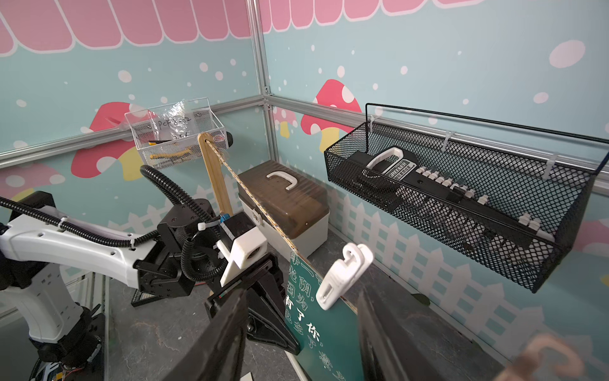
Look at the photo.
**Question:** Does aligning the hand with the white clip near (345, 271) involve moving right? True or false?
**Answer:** True

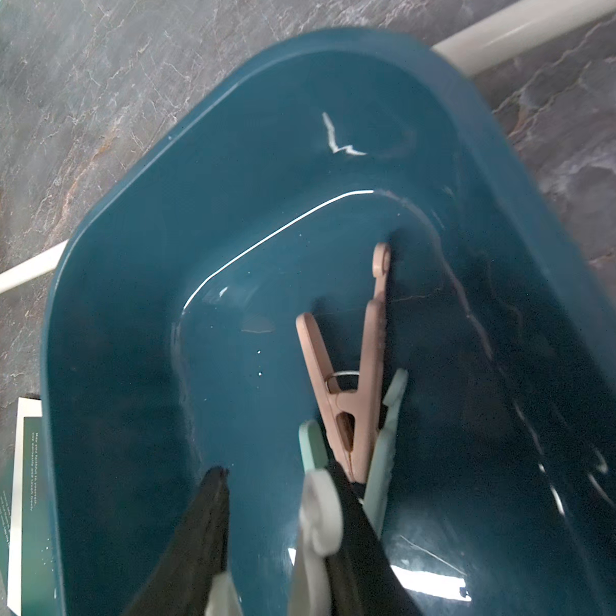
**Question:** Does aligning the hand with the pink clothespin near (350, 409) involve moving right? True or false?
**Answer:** True

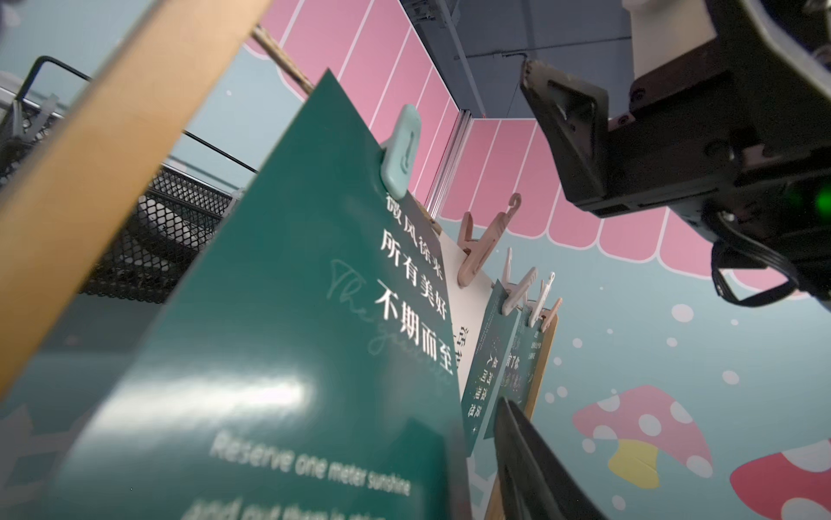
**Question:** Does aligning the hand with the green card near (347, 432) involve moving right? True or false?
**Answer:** False

